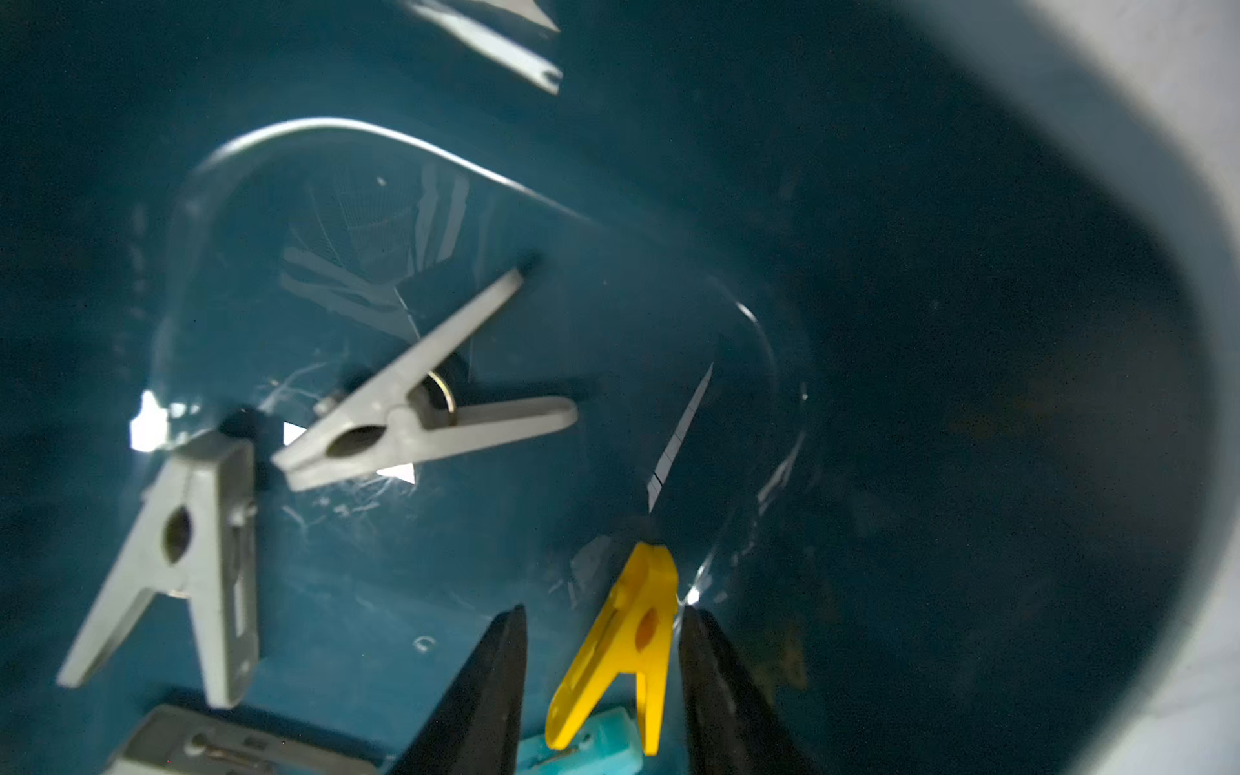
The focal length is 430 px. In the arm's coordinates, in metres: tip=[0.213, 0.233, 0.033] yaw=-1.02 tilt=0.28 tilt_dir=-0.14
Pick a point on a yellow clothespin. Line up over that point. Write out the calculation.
Yellow clothespin: pixel (627, 638)
Spot straight below the gripper: (596, 578)
Error right in the picture ≈ 0.006 m
Error up in the picture ≈ -0.011 m
Picture right, in the arm's axes = (cos(yaw), sin(yaw)) = (cos(-1.02), sin(-1.02)) = (0.523, -0.852)
Picture up, in the arm's axes = (-sin(yaw), cos(yaw)) = (0.852, 0.523)
Move = error right × picture right + error up × picture up = 0.006 × (0.523, -0.852) + (-0.011) × (0.852, 0.523) = (-0.006, -0.011) m
Target = tip + move = (0.213, 0.233) + (-0.006, -0.011) = (0.207, 0.222) m
Length of the move = √((-0.006)² + (-0.011)²) = 0.013 m
Lined up before the move (within 0.02 m)? 0.013 < 0.02, so yes
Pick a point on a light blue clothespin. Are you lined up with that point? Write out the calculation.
Light blue clothespin: pixel (589, 744)
Spot straight below the gripper: (596, 578)
Error right in the picture ≈ -0.003 m
Error up in the picture ≈ -0.046 m
Picture right, in the arm's axes = (cos(yaw), sin(yaw)) = (cos(-1.02), sin(-1.02)) = (0.523, -0.852)
Picture up, in the arm's axes = (-sin(yaw), cos(yaw)) = (0.852, 0.523)
Move = error right × picture right + error up × picture up = -0.003 × (0.523, -0.852) + (-0.046) × (0.852, 0.523) = (-0.041, -0.022) m
Target = tip + move = (0.213, 0.233) + (-0.041, -0.022) = (0.172, 0.211) m
Length of the move = √((-0.041)² + (-0.022)²) = 0.047 m
Lined up (within 0.02 m)? 0.047 ≥ 0.02, so no
